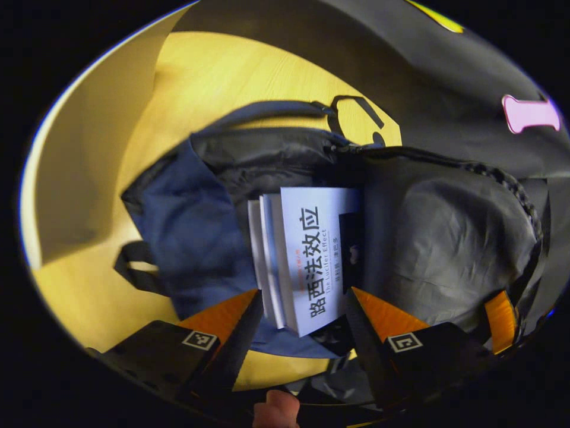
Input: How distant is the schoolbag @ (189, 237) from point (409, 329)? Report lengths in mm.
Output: 191 mm
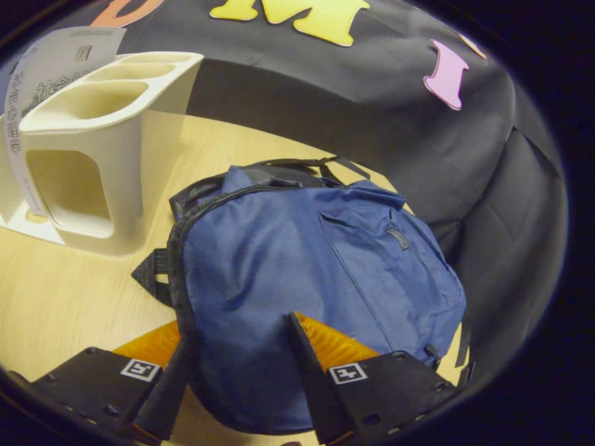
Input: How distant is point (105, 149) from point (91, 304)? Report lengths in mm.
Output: 157 mm
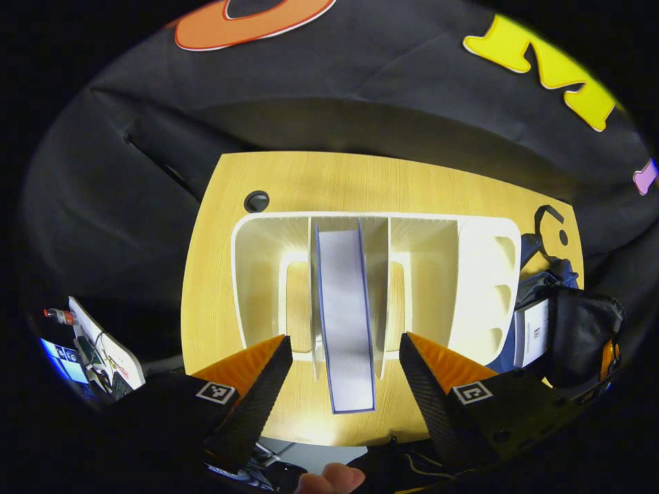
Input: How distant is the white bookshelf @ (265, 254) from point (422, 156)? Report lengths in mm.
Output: 391 mm
